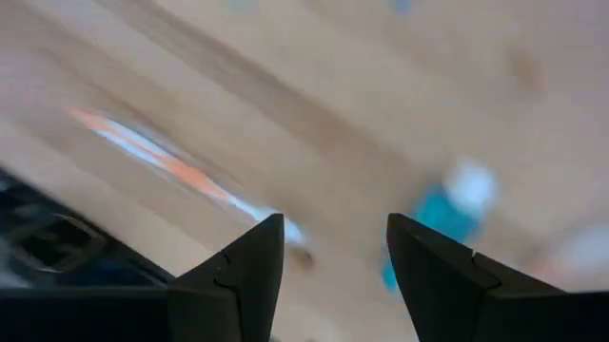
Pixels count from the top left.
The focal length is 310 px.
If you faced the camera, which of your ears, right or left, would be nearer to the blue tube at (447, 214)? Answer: left
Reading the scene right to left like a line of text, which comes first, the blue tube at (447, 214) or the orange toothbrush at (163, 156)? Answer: the blue tube
